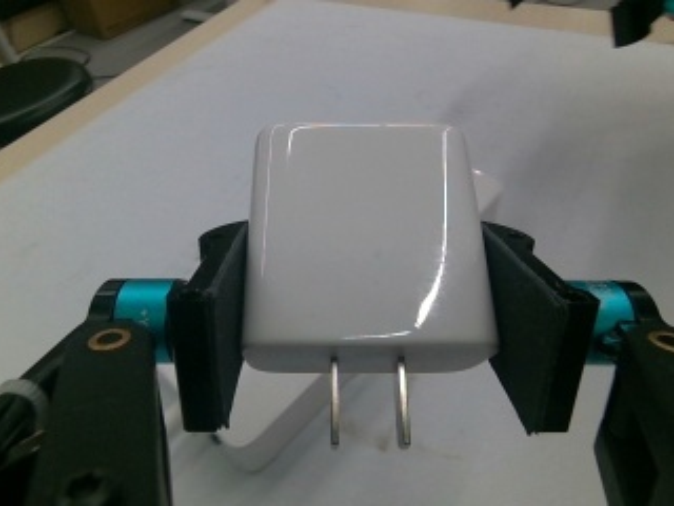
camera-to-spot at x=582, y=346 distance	7.5 cm
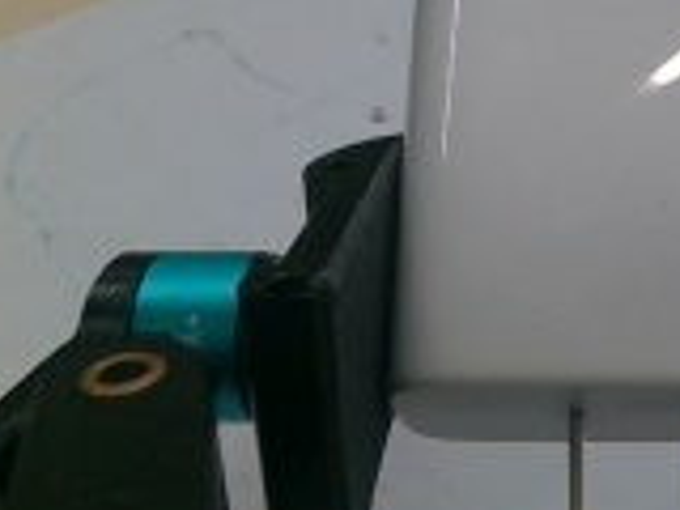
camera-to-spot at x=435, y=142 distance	9.7 cm
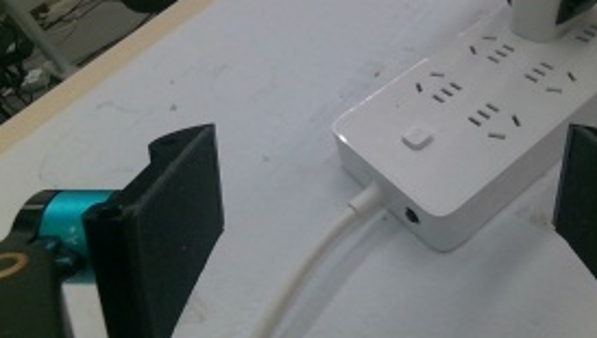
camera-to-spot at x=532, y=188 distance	22.5 cm
